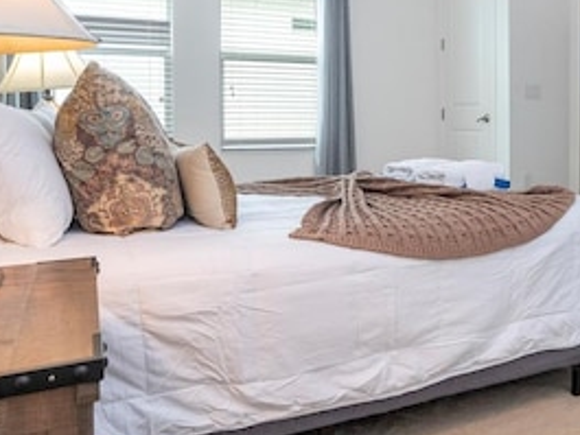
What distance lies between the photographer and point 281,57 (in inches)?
212

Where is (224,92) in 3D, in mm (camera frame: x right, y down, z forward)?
(-489, -1000, 5294)

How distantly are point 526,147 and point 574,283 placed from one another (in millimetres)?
2936

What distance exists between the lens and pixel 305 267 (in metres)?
1.76

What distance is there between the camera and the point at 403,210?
212cm

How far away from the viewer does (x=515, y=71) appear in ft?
15.2

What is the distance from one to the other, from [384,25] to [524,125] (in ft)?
5.20

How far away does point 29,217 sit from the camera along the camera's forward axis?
184 centimetres

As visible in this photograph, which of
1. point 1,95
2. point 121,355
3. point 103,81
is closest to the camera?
point 121,355

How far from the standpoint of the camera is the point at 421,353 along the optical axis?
187 cm

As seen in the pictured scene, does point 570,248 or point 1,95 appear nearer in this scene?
point 570,248

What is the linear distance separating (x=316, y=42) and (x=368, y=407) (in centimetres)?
400

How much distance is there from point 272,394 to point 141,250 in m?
0.49

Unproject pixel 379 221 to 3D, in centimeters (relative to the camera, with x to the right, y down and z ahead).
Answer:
(28, 1, 198)

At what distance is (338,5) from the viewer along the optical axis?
5.17m

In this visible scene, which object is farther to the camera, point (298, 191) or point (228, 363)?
point (298, 191)

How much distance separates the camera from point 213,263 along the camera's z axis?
172 centimetres

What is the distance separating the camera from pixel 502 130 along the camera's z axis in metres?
4.76

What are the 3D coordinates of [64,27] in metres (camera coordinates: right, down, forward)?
(-0.30, -0.27, 0.96)

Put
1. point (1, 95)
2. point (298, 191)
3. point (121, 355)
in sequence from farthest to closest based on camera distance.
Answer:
point (1, 95) > point (298, 191) > point (121, 355)

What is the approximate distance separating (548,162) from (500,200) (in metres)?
2.94

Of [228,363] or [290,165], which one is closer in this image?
[228,363]

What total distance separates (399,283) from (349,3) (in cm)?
399
